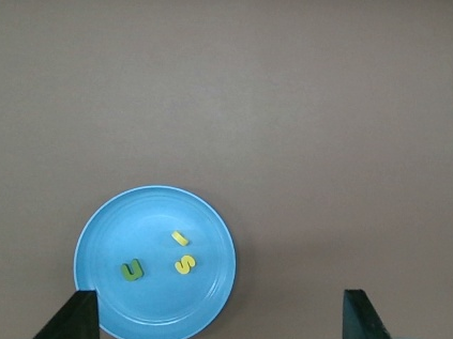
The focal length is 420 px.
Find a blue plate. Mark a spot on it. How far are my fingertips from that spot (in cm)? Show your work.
Where the fingertips would meet: pixel (222, 298), depth ≈ 16.4 cm
Blue plate: pixel (163, 307), depth ≈ 52.9 cm
Ahead = object depth − fingertip depth = 52.9 − 16.4 = 36.5 cm
Right of the fingertips ≈ -9.9 cm
Down from the fingertips ≈ 15.0 cm
Total distance = √(ahead² + right² + down²) = √(36.5² + (-9.9)² + 15.0²) = 40.7 cm
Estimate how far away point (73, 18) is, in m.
0.546
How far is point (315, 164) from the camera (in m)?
0.562
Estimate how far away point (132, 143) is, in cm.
54.4
